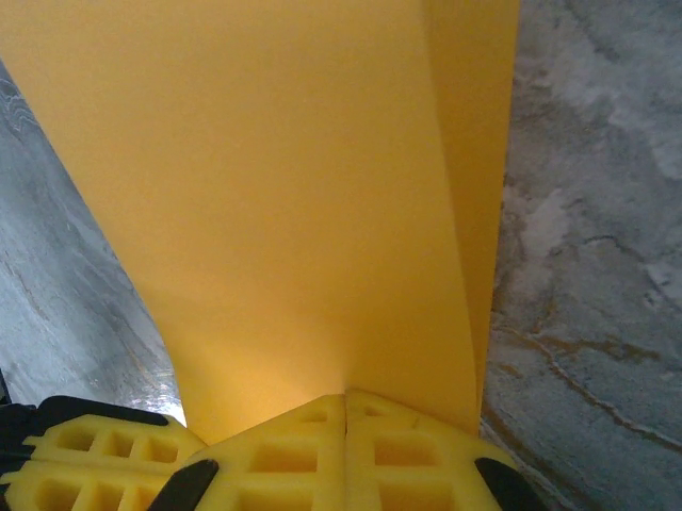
The spot at pixel (x=75, y=342) has a depth from the camera of 191 mm.
Weighing the spot at pixel (x=339, y=238) against the spot at pixel (x=153, y=237) for camera distance, the nearer is the spot at pixel (x=339, y=238).
The spot at pixel (x=619, y=448) appears at a camera distance of 63 mm.
The spot at pixel (x=224, y=382) and the spot at pixel (x=312, y=151) differ in depth, and the closer of them is the spot at pixel (x=312, y=151).
The spot at pixel (x=75, y=342) and the spot at pixel (x=339, y=238) sit about 171 mm from each other.
The camera depth at the spot at pixel (x=372, y=452) is 65 mm.
